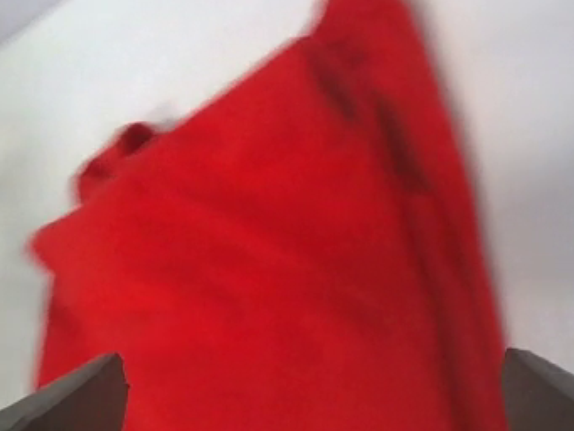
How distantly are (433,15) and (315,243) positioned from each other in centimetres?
9.7

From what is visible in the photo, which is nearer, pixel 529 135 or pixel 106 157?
pixel 529 135

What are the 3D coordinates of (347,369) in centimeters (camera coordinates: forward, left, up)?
(22.0, -2.1, -5.2)

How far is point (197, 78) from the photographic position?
0.34 metres

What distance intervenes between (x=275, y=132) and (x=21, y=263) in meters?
0.29

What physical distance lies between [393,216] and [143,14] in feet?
0.71

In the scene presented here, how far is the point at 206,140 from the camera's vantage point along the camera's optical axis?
248 millimetres

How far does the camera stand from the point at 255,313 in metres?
0.24

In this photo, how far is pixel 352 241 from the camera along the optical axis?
223 millimetres

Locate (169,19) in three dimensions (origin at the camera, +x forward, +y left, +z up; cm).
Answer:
(35.3, 6.0, 10.0)

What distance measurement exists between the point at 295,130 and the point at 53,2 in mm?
254

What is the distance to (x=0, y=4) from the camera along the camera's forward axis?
1.348ft

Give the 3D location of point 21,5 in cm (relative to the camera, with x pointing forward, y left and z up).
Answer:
(41.6, 15.9, 12.5)

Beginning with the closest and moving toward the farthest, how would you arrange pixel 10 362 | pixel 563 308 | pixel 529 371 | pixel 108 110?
pixel 529 371 → pixel 563 308 → pixel 108 110 → pixel 10 362

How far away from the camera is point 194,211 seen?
0.25m

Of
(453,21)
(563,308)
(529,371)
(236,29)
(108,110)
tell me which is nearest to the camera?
(529,371)

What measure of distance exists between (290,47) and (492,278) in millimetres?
105

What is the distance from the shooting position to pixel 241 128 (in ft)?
0.79

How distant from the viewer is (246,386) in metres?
0.24

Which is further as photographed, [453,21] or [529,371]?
[453,21]

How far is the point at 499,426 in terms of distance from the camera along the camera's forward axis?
203mm

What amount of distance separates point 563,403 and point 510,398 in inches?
1.25
